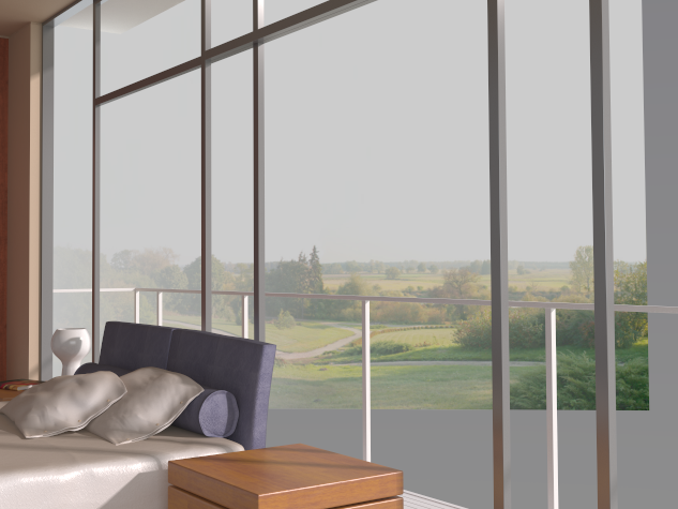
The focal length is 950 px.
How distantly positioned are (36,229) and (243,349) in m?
3.93

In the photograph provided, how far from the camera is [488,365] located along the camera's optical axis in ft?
78.0

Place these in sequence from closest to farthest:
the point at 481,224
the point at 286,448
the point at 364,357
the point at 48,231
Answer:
the point at 286,448
the point at 364,357
the point at 48,231
the point at 481,224

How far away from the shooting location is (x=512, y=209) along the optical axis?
23.8 m

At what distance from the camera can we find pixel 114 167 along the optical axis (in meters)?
24.5

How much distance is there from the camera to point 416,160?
2396cm

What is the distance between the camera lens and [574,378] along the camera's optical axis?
2362 cm

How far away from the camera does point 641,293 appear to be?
2353cm

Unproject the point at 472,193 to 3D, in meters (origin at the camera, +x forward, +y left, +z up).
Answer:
(23.86, -3.36, 1.54)

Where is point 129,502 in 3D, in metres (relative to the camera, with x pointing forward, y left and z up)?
(3.38, 0.74, -0.88)

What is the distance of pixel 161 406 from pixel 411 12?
2142 cm

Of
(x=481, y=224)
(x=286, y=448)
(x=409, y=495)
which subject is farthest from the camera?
(x=481, y=224)

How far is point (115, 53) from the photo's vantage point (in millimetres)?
24560

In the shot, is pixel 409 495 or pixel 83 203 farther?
pixel 83 203

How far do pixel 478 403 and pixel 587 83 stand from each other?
8.44 meters

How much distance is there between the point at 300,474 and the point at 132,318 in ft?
72.0

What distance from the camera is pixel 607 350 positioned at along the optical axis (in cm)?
299

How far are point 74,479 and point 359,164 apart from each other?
21.1m

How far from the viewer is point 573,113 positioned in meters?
23.7

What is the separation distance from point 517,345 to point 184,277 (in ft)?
28.2

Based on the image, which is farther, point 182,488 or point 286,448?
point 286,448

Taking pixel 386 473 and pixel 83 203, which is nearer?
pixel 386 473

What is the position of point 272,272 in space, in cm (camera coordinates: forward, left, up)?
(2419, 169, -46)
